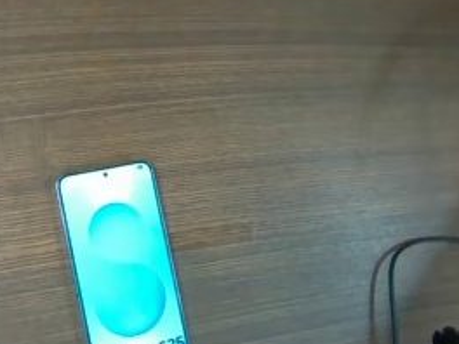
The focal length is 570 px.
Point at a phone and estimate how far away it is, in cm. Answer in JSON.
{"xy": [117, 233], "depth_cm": 39.9}
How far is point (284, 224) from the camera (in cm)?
45.0
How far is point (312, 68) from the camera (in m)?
0.480
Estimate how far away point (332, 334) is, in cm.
45.2
